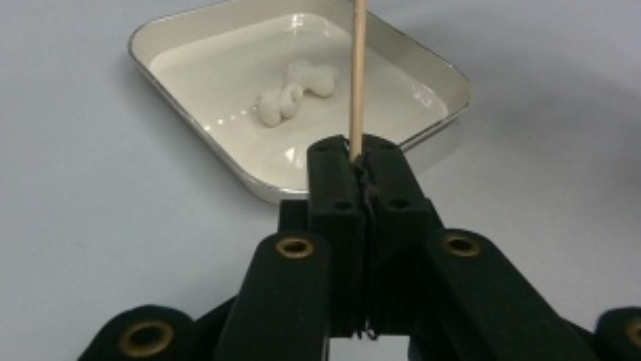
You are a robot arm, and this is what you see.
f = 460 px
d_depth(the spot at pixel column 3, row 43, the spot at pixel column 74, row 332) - 0.096 m
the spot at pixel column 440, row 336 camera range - 0.070 m
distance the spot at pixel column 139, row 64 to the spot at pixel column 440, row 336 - 0.207 m
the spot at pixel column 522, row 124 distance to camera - 0.272 m
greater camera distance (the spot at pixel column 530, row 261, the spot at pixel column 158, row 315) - the spot at pixel column 530, row 261
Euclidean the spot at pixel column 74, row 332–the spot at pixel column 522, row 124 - 0.250 m
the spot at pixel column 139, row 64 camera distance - 0.225 m
